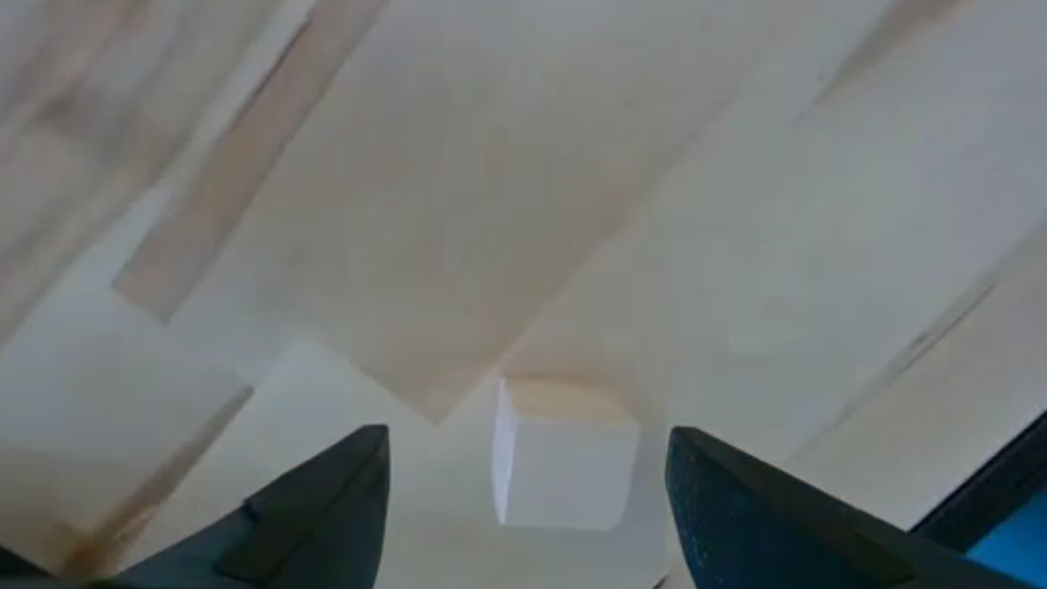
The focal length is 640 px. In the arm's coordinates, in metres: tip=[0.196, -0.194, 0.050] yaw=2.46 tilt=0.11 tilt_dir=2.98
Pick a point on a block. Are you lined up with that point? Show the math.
Block: at (565, 429)
Where the gripper would land: (496, 349)
Gap right in the picture ≈ 0.011 m
Gap up in the picture ≈ -0.008 m
Picture right, in the arm's axes = (cos(yaw), sin(yaw)) = (cos(2.46), sin(2.46)) = (-0.777, 0.630)
Picture up, in the arm's axes = (-sin(yaw), cos(yaw)) = (-0.630, -0.777)
Move = gap right · picture right + gap up · picture up = 0.011 · (-0.777, 0.630) + (-0.008) · (-0.630, -0.777) = (-0.004, 0.013) m
Target = tip + move = (0.196, -0.194) + (-0.004, 0.013) = (0.192, -0.181) m
Distance to move = √((-0.004)² + 0.013²) = 0.014 m
Lined up (within 0.02 m)? 0.014 < 0.02, so yes
